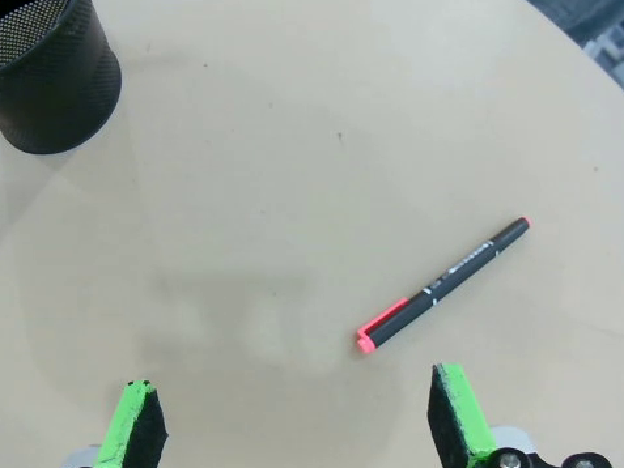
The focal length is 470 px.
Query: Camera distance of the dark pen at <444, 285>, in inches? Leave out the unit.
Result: 9.9
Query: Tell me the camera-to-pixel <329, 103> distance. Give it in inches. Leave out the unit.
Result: 10.7
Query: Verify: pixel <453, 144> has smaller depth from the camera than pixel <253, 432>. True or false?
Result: False.
